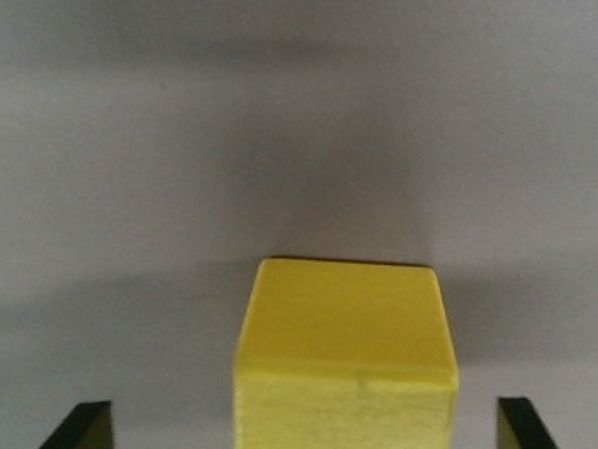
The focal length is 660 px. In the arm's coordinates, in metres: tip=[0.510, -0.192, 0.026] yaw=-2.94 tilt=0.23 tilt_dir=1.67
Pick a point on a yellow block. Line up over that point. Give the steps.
Yellow block: at (342, 400)
Going straight down, the gripper lands at: (305, 412)
Gap right in the picture ≈ 0.009 m
Gap up in the picture ≈ 0.019 m
Picture right, in the arm's axes = (cos(yaw), sin(yaw)) = (cos(-2.94), sin(-2.94)) = (-0.980, -0.200)
Picture up, in the arm's axes = (-sin(yaw), cos(yaw)) = (0.200, -0.980)
Move = gap right · picture right + gap up · picture up = 0.009 · (-0.980, -0.200) + 0.019 · (0.200, -0.980) = (-0.005, -0.020) m
New position = tip + move = (0.510, -0.192) + (-0.005, -0.020) = (0.505, -0.212) m
Length of the move = √((-0.005)² + (-0.020)²) = 0.021 m
Already lined up (within 0.02 m)? 0.021 ≥ 0.02, so no
